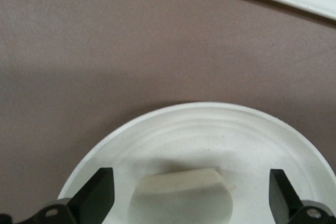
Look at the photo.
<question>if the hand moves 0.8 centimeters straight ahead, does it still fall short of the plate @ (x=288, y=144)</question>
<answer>yes</answer>
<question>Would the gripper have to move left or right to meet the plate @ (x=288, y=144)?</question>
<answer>The answer is right.</answer>
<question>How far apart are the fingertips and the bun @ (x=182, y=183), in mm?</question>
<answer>6 millimeters, roughly.</answer>
